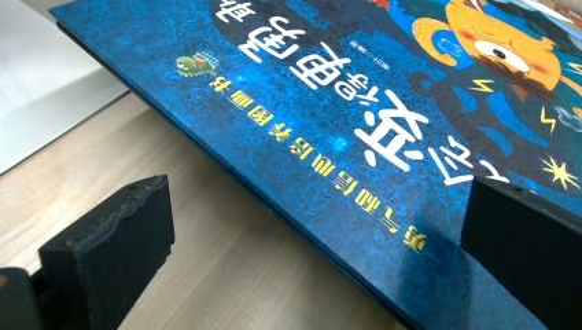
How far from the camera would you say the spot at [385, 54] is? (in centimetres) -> 15.3 cm.
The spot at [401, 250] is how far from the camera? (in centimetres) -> 8.7 cm.
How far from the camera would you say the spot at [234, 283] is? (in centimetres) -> 11.8 cm.
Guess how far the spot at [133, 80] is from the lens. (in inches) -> 3.9 in.
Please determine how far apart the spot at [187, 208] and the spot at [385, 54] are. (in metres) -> 0.123 m.
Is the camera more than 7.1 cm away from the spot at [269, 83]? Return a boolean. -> True
